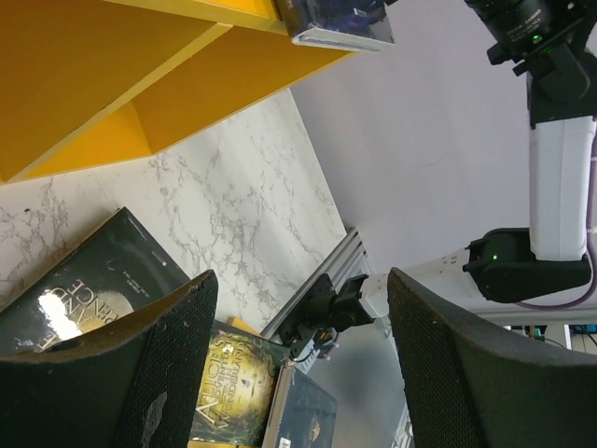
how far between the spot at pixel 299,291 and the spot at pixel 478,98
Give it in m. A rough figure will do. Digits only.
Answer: 0.52
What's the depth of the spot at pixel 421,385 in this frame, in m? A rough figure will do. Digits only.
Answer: 0.10
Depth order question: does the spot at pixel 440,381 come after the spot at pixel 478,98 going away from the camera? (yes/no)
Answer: no
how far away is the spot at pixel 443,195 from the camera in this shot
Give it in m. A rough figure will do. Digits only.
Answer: 0.83
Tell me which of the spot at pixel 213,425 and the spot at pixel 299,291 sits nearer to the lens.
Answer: spot at pixel 213,425
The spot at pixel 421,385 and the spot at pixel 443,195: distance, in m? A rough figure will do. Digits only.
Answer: 0.79
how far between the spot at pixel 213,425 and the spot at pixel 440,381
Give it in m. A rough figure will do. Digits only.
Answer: 0.48
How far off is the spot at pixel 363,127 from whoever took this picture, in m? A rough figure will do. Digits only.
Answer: 0.84
